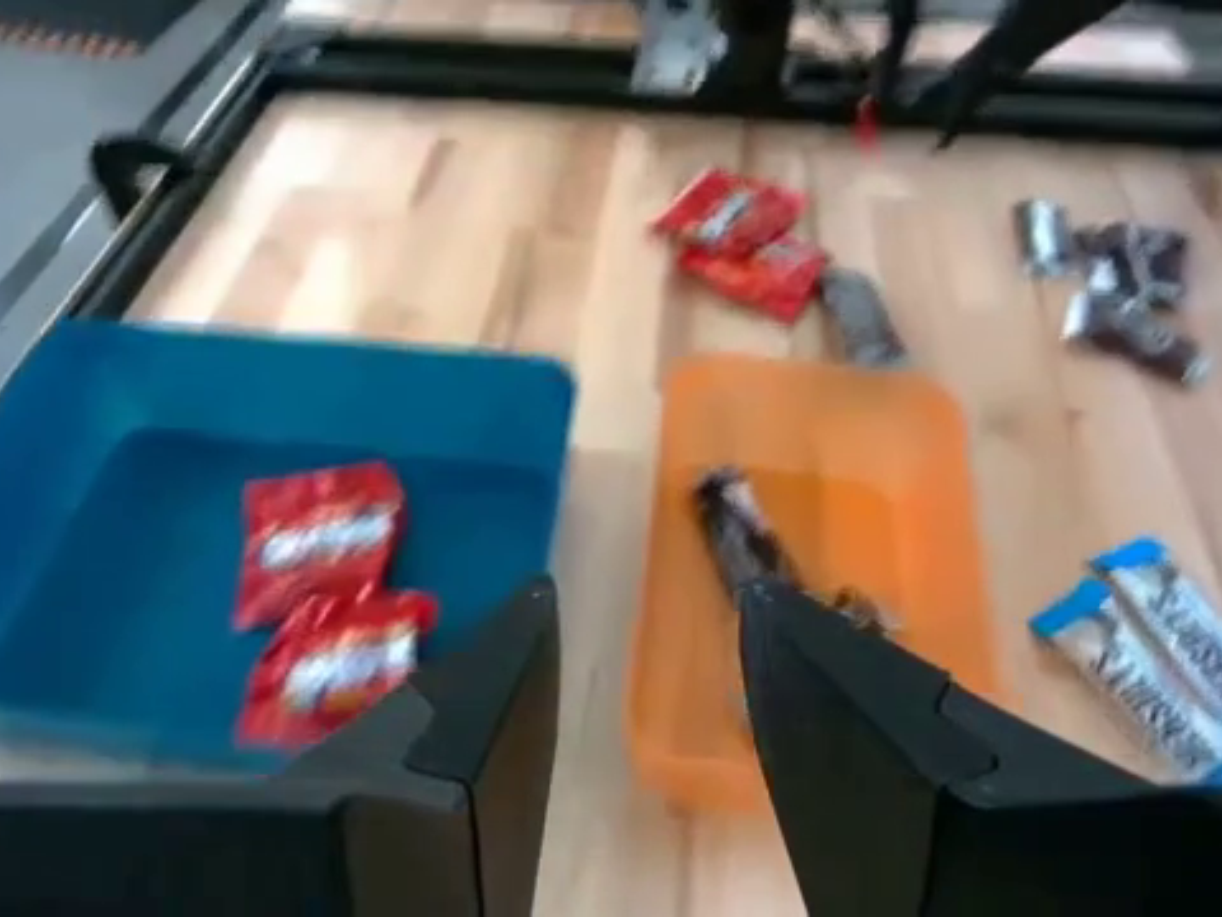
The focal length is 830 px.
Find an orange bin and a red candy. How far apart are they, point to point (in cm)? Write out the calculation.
Orange bin: pixel (843, 436), depth: about 39.2 cm
Red candy: pixel (324, 513), depth: about 38.1 cm
Difference in the image plane: about 24.6 cm
Depth difference = 39.2 - 38.1 = 1.1 cm
Straight-line distance = sqrt(difference in the image plane^2 + depth difference^2) = sqrt(24.6^2 + 1.1^2) = 24.6 cm
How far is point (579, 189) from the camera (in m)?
0.561
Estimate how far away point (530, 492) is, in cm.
40.5
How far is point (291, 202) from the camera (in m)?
0.554
